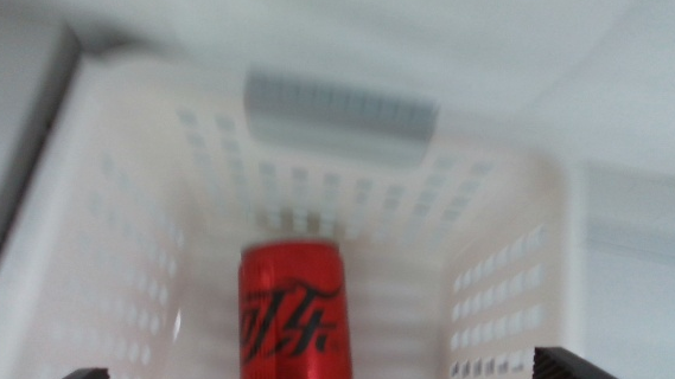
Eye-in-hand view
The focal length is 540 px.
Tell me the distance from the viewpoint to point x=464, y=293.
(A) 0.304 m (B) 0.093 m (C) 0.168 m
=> A
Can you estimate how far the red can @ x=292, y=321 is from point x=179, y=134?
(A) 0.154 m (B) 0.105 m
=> B
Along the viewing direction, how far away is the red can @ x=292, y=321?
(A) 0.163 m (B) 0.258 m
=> B
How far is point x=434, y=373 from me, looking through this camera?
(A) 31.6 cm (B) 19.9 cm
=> A
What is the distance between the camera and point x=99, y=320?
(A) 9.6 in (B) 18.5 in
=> A
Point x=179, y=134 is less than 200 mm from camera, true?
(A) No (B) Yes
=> A
